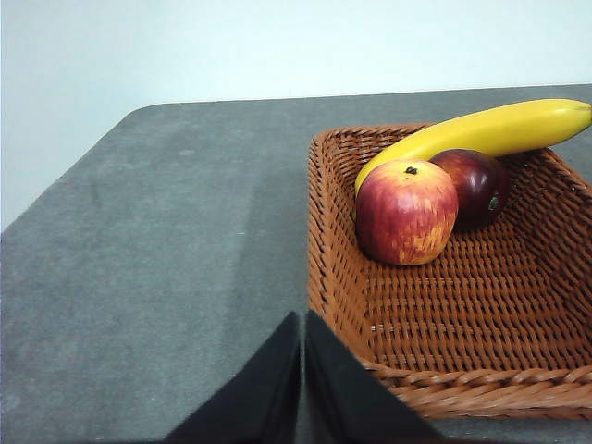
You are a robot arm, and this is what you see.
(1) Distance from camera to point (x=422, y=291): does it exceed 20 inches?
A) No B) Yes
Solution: A
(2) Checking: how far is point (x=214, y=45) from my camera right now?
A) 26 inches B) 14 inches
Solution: A
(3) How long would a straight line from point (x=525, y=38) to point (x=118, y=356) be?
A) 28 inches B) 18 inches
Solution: A
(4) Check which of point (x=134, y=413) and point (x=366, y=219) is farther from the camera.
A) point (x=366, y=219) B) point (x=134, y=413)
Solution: A
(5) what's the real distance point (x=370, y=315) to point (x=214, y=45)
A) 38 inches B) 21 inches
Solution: B
